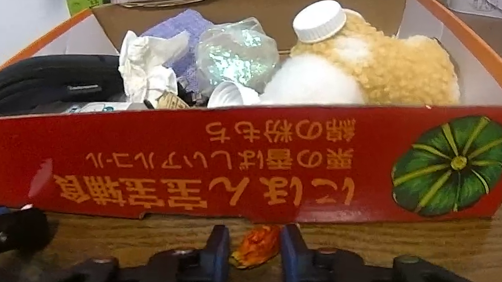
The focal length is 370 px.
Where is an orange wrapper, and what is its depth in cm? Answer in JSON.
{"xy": [258, 246], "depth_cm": 16.9}
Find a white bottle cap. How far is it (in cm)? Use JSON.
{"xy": [319, 20], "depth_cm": 19.3}
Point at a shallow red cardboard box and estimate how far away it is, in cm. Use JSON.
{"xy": [398, 163], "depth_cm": 15.0}
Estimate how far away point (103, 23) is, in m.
0.361
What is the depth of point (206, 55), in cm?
25.6
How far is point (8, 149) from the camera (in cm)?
17.3
